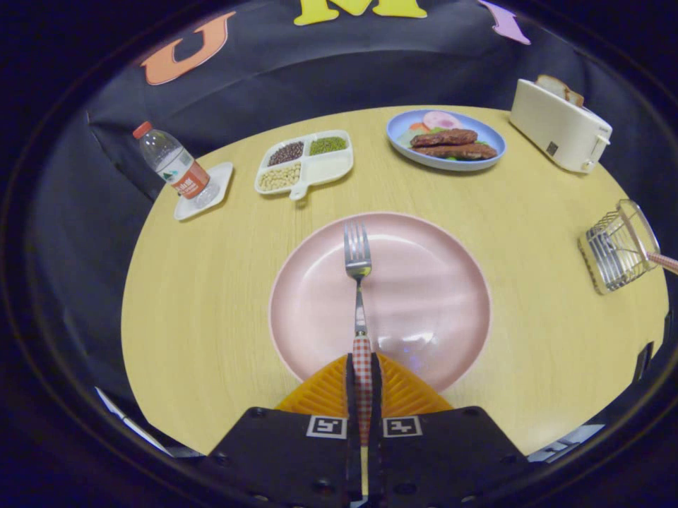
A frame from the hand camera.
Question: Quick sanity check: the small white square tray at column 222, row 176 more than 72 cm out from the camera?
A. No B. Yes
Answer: A

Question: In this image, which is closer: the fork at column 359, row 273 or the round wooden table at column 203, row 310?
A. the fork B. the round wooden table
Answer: A

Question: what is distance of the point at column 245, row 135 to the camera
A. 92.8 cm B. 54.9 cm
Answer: B

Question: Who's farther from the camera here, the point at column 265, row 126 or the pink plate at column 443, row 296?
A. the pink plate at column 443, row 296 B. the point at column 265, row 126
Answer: B

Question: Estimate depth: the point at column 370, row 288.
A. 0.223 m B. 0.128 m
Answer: A

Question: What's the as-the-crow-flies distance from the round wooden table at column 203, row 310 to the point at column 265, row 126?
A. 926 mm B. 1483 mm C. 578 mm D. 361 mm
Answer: C

